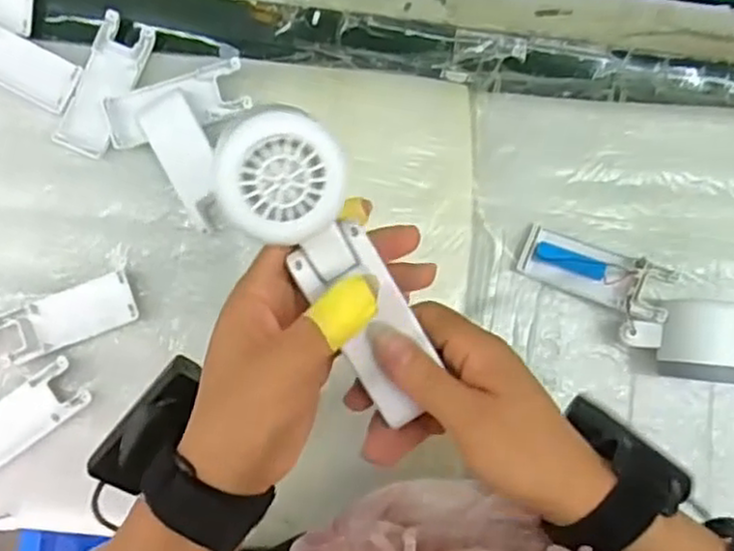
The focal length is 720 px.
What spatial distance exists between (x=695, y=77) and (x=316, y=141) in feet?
1.215

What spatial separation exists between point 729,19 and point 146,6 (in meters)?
0.445

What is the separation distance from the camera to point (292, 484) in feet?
1.753

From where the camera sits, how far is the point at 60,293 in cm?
52.3

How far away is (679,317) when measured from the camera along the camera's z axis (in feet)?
1.653

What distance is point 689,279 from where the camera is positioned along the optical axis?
1.751 ft

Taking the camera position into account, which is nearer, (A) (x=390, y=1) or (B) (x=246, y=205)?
(B) (x=246, y=205)

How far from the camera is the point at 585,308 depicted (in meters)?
0.531

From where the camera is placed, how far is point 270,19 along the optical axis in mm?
546

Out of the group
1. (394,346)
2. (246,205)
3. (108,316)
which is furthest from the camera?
(108,316)

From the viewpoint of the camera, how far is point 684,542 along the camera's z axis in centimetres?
33.0

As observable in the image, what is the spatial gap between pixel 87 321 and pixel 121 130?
143 millimetres

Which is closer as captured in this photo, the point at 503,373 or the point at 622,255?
the point at 503,373

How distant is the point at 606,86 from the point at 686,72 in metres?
0.059

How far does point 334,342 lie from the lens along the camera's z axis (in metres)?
0.309

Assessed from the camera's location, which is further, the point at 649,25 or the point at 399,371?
the point at 649,25

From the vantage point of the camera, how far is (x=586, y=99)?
54.6 centimetres

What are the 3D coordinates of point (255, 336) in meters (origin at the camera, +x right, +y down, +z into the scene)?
(-0.050, 0.027, 0.318)

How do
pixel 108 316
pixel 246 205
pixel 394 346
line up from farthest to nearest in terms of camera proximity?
pixel 108 316 > pixel 394 346 > pixel 246 205

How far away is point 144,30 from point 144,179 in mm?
112

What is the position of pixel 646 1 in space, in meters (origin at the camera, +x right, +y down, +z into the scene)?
(0.212, -0.208, 0.551)

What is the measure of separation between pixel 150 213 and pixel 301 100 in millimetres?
141

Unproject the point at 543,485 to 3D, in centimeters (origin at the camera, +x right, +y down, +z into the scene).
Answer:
(7.8, 9.3, 32.1)
